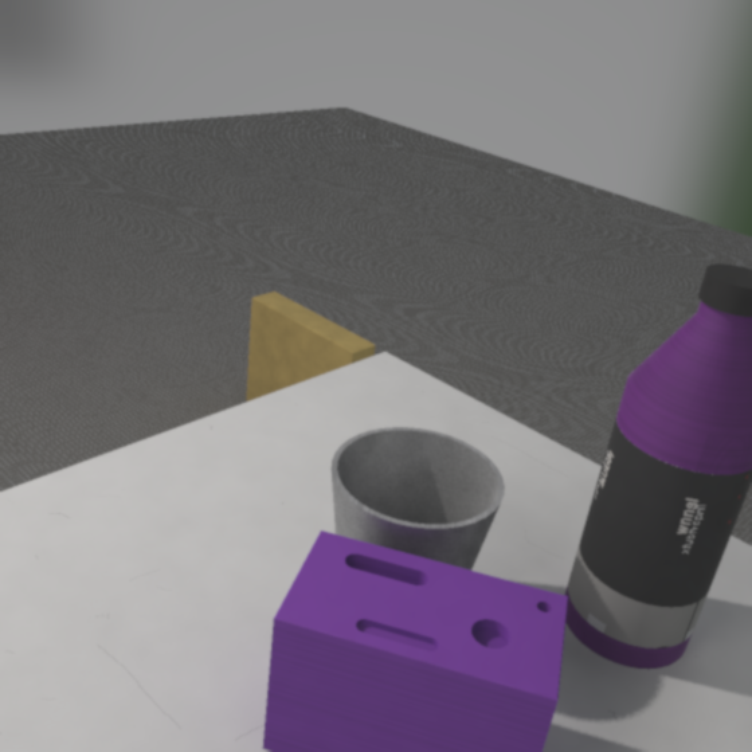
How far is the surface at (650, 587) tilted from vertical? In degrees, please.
0
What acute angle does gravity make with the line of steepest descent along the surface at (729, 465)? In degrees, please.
0
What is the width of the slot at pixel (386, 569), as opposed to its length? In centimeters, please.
1
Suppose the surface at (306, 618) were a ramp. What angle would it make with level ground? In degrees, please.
1
